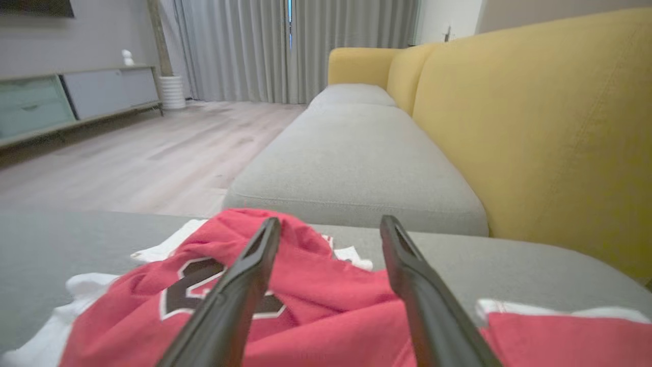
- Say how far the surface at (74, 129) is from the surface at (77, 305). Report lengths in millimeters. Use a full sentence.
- The surface at (77, 305) lies at a distance from the surface at (74, 129) of about 2937 millimeters.
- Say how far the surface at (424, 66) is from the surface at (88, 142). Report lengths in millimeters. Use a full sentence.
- The surface at (88, 142) lies at a distance from the surface at (424, 66) of about 2408 millimeters.
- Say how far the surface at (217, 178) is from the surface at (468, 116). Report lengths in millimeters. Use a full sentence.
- The surface at (468, 116) lies at a distance from the surface at (217, 178) of about 1179 millimeters.
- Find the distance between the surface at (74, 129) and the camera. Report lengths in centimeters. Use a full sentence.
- The depth of the surface at (74, 129) is 216 centimeters.
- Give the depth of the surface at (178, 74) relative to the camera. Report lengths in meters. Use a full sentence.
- Relative to the camera, the surface at (178, 74) sits at a depth of 3.24 meters.
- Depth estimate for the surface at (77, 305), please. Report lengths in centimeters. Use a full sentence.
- The distance between the lens and the surface at (77, 305) is 21 centimeters.
